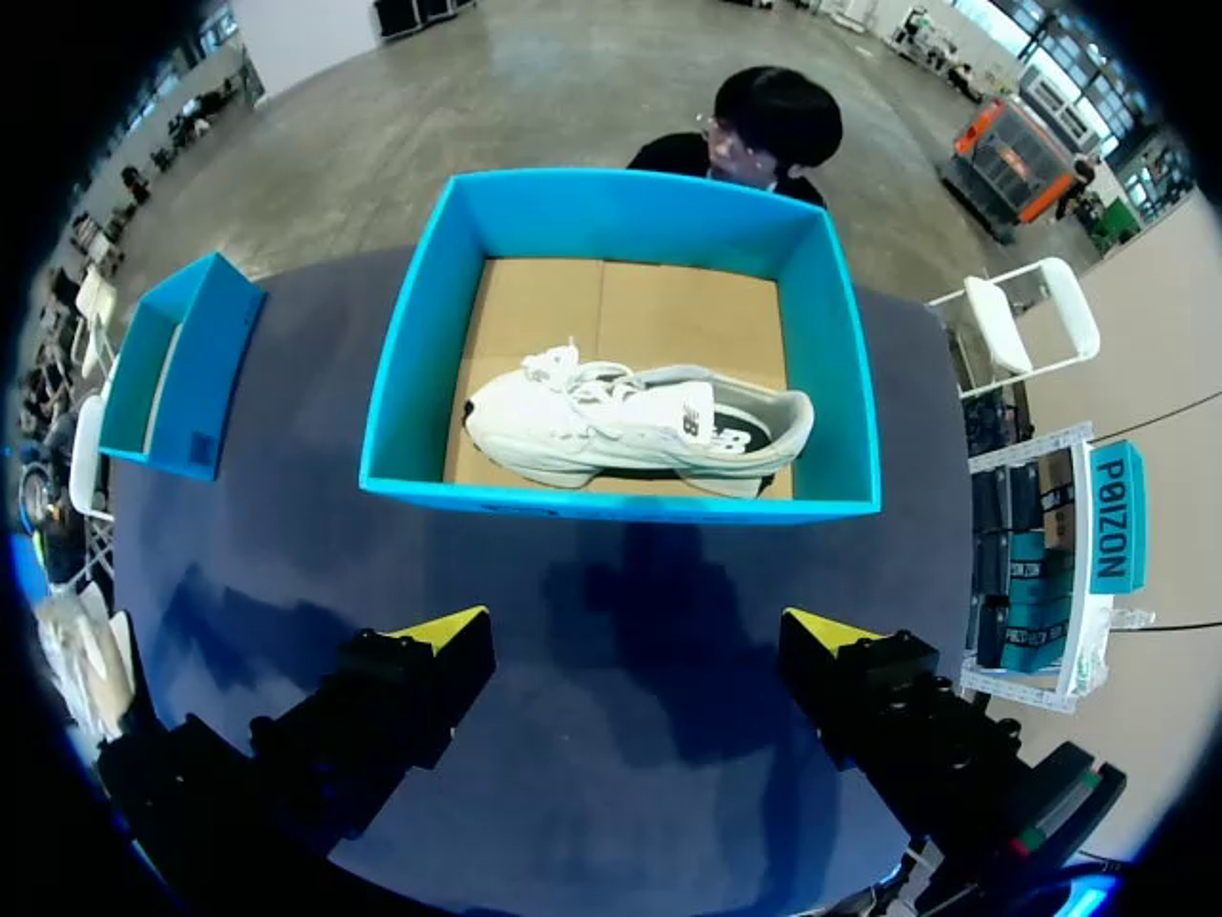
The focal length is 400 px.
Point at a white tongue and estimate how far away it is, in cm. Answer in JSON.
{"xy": [680, 405], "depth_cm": 29.2}
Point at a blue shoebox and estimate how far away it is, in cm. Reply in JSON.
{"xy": [608, 214], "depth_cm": 34.7}
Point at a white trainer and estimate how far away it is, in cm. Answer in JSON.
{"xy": [562, 421], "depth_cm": 29.9}
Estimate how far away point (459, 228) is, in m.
0.314
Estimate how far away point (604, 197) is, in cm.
32.2
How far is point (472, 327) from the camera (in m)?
0.392
